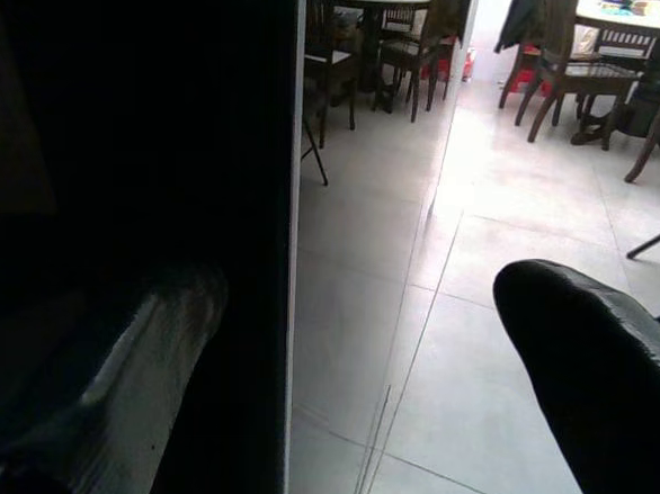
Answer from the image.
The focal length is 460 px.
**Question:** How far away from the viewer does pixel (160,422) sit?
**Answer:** 2.9in

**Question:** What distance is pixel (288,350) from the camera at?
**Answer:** 5.1in

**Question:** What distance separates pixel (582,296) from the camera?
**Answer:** 3.1in

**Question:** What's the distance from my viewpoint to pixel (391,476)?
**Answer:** 35.0in

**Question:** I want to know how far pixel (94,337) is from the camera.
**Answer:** 2.5in

